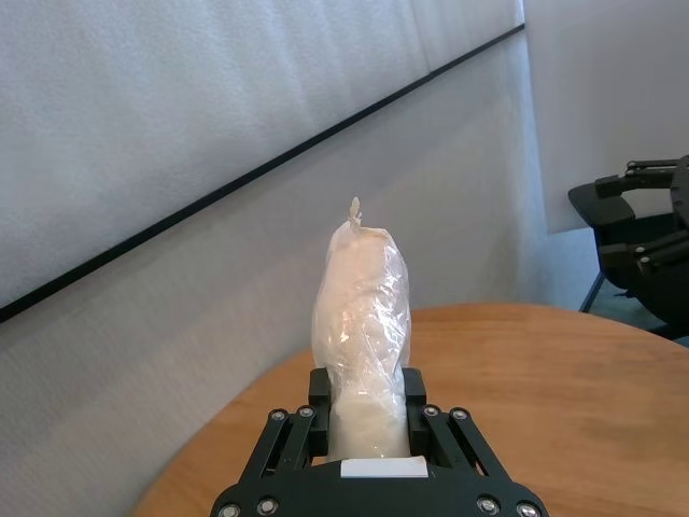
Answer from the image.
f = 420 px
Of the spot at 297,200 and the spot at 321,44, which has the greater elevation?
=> spot at 321,44
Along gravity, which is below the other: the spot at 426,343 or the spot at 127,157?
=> spot at 426,343
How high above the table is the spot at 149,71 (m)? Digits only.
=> 0.388
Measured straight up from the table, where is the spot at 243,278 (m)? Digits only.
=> 0.130
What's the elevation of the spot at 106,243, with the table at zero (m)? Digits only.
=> 0.253
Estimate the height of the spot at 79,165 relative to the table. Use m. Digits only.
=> 0.329
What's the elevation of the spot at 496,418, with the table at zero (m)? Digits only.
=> 0.000
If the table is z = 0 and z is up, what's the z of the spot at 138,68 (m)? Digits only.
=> 0.393
